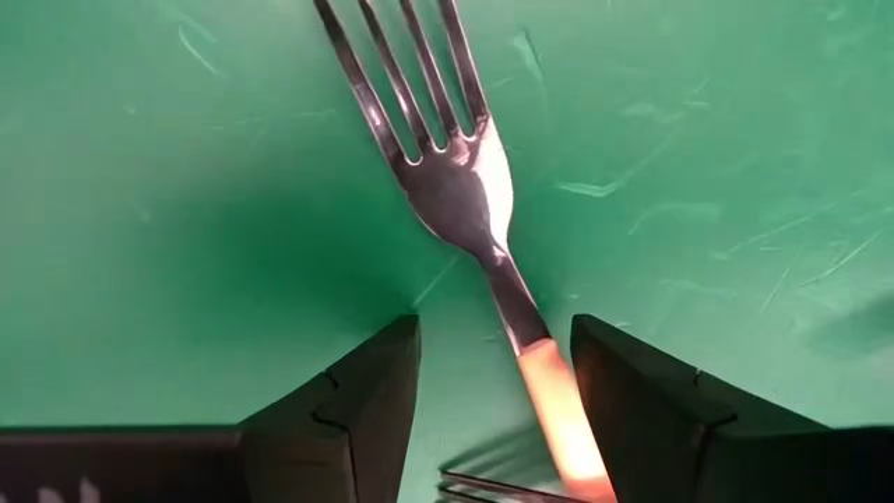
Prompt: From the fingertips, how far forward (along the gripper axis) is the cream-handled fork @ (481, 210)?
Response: about 0.2 in

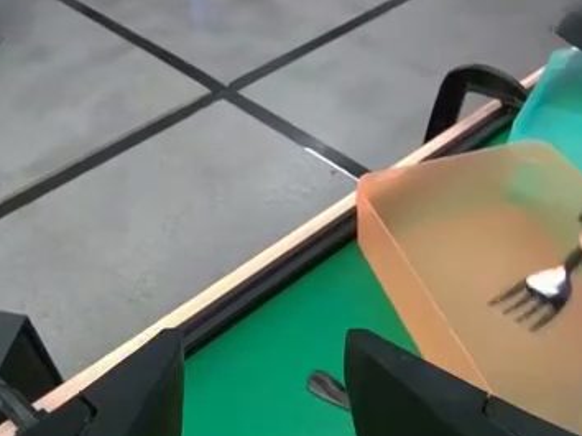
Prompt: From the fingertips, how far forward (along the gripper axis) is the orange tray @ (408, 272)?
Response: about 10.9 in

